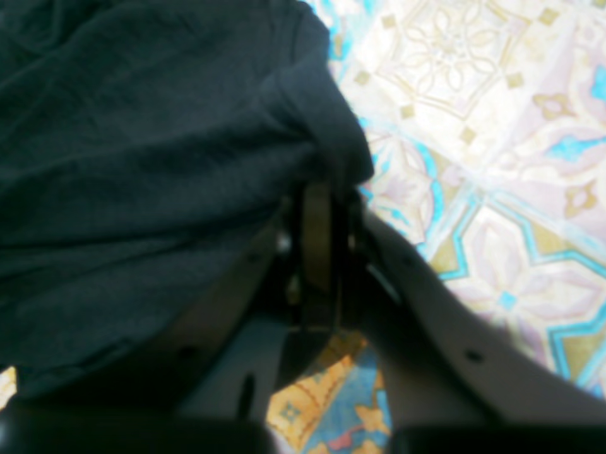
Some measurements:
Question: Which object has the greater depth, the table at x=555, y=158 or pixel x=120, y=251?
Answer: pixel x=120, y=251

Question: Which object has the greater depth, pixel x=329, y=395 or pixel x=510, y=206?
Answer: pixel x=329, y=395

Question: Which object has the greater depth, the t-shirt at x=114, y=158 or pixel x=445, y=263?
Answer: the t-shirt at x=114, y=158

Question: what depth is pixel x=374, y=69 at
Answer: 18.8 centimetres

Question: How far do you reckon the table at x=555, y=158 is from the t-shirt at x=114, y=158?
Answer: 23.2 centimetres

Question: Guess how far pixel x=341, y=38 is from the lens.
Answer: 19.6 centimetres

